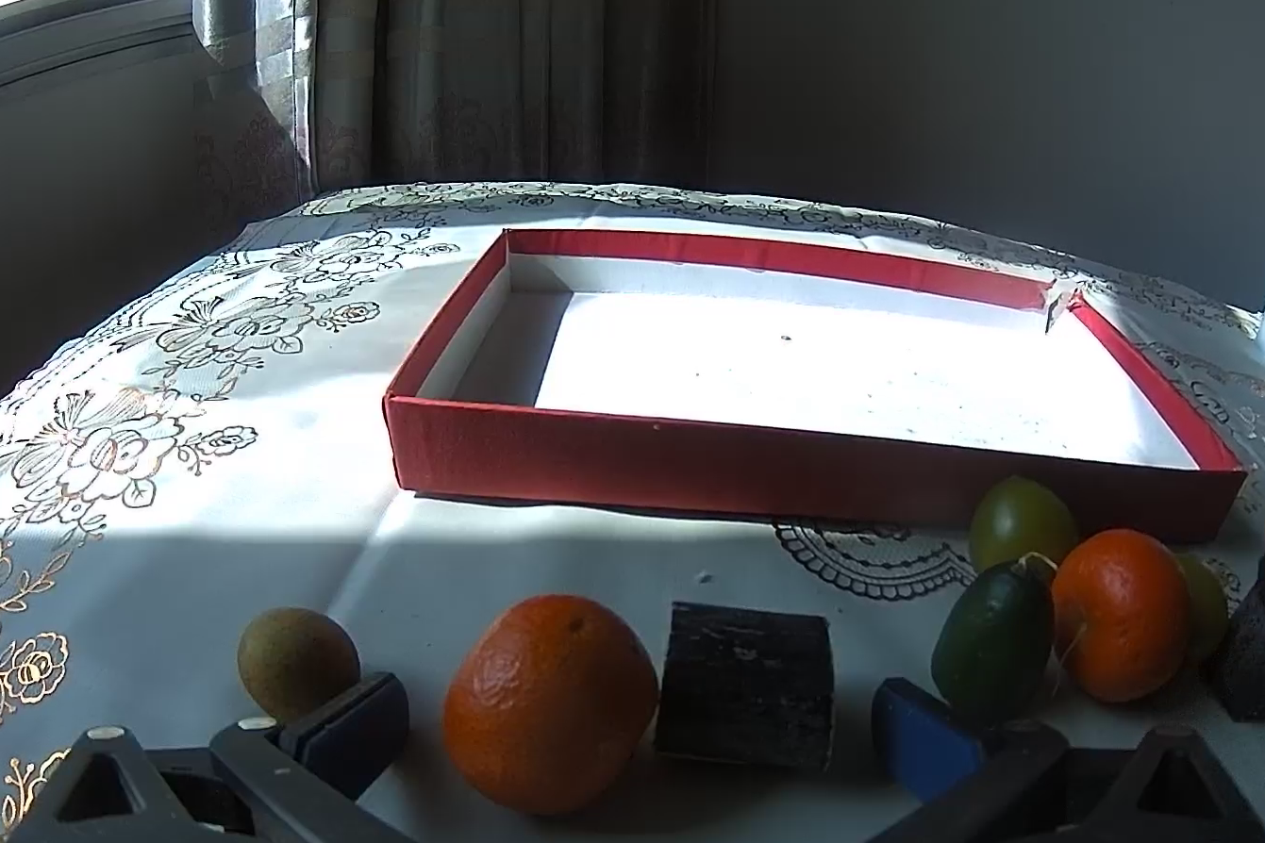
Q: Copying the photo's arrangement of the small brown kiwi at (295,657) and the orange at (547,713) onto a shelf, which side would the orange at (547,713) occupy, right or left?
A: right
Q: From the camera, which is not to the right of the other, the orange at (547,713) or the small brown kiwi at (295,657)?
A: the small brown kiwi
